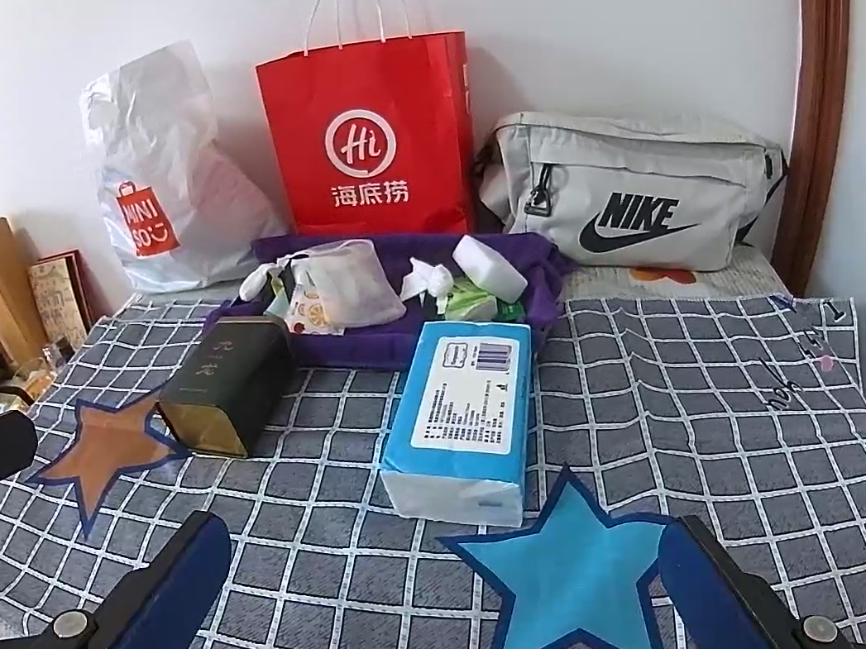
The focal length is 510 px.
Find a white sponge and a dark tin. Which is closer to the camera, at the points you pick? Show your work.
White sponge: pixel (490, 264), depth ≈ 48.1 cm
Dark tin: pixel (229, 388), depth ≈ 37.8 cm
Compare the depths: 37.8 < 48.1
Closer to the camera: dark tin
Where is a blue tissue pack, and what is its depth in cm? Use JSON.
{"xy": [465, 421], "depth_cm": 33.6}
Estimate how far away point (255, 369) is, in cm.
40.5
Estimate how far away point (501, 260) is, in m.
0.51
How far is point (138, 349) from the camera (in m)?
0.54
